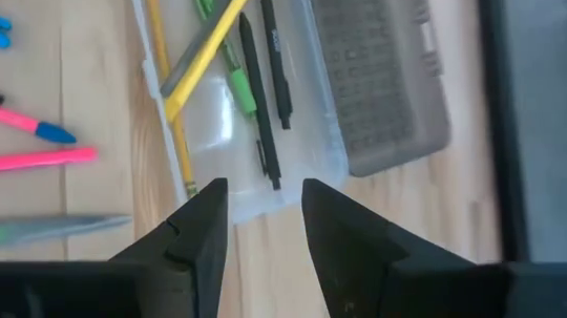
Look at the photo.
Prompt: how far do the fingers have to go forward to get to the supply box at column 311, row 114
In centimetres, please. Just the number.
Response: 17.9

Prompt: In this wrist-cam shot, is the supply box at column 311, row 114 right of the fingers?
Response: yes

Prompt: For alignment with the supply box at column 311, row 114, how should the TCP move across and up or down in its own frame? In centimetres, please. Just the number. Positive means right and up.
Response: [5.4, -3.0]

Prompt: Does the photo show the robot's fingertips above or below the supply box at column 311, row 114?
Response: below

